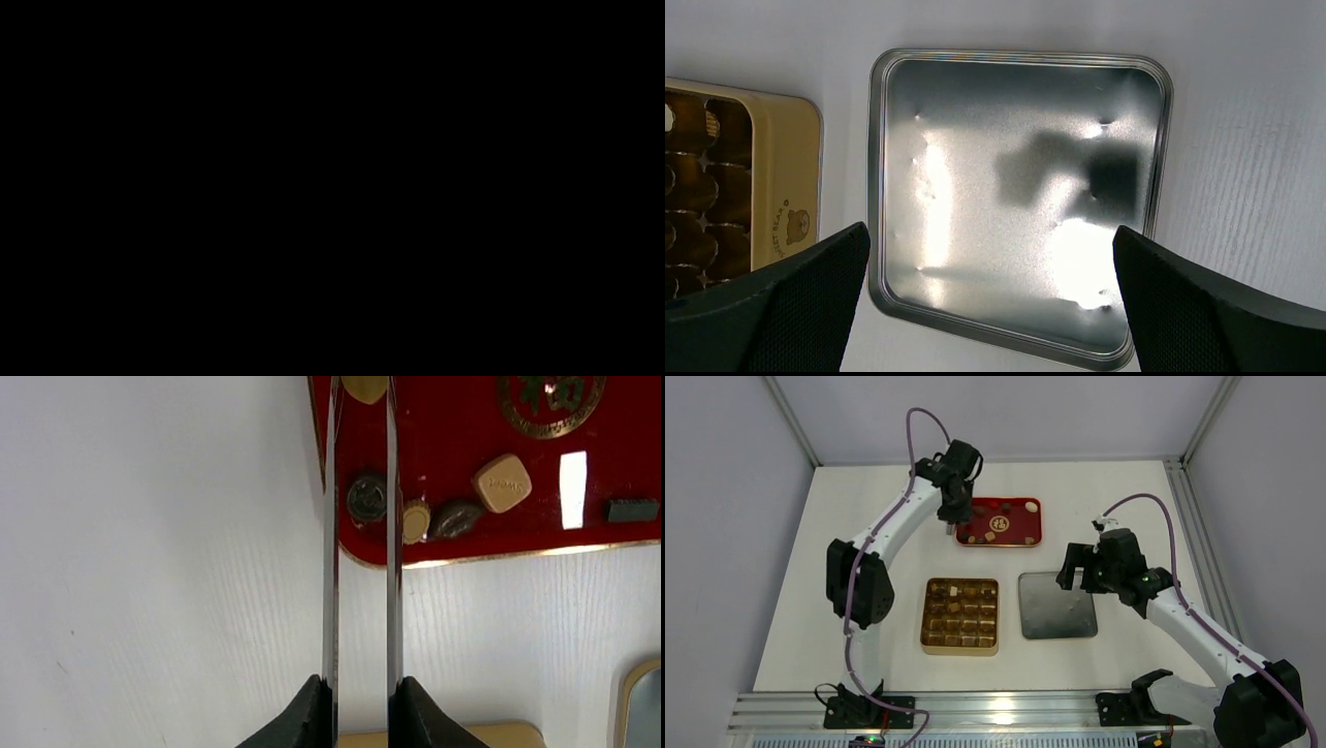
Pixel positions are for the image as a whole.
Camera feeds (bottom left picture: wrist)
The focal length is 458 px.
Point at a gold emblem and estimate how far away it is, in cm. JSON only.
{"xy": [551, 391], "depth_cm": 23.0}
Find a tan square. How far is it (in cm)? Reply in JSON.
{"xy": [502, 482], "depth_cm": 23.8}
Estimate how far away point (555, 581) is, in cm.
27.0
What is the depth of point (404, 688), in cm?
13.2
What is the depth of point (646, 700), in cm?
29.7
